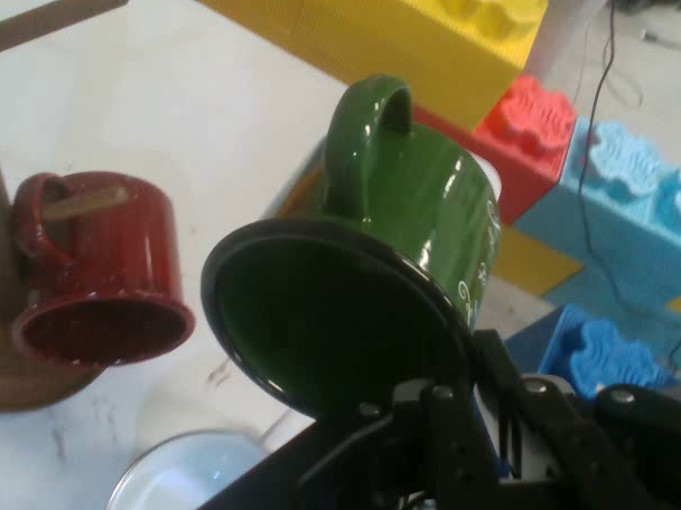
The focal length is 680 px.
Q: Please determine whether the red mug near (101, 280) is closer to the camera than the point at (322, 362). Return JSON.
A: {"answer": false}
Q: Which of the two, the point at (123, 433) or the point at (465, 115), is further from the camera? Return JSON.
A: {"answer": "point at (465, 115)"}
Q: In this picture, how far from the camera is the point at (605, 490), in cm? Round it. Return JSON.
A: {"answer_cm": 10}
